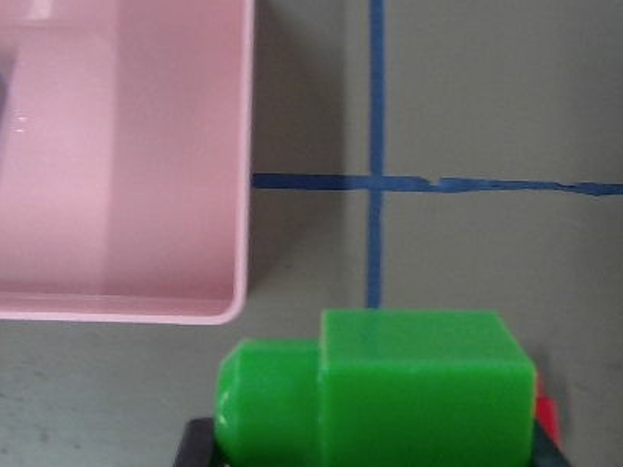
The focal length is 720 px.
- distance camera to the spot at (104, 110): 469 mm.
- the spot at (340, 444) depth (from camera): 130 mm.
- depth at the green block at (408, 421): 129 mm.
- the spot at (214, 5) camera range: 468 mm.
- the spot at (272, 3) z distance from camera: 474 mm.
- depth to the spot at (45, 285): 463 mm.
